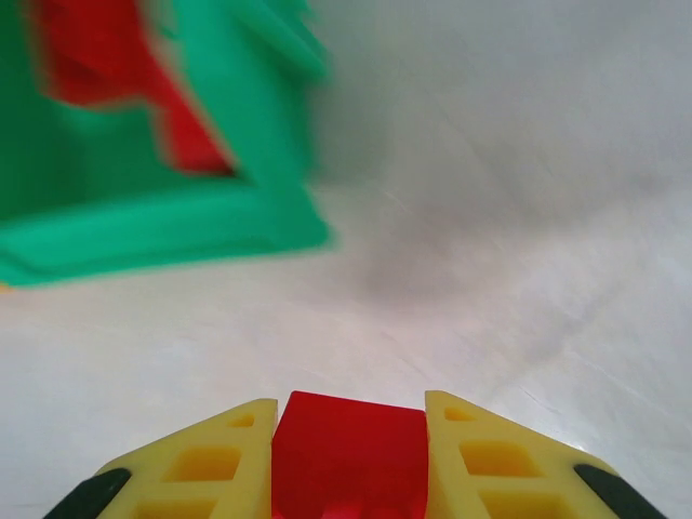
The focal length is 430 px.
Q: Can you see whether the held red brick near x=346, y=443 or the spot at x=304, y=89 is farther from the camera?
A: The spot at x=304, y=89
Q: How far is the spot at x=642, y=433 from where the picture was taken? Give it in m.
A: 0.134m
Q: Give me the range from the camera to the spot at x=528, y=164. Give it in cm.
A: 12.9cm
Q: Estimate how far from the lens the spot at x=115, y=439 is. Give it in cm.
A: 19.8cm
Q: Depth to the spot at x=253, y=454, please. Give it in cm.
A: 6.6cm
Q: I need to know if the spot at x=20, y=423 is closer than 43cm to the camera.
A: Yes
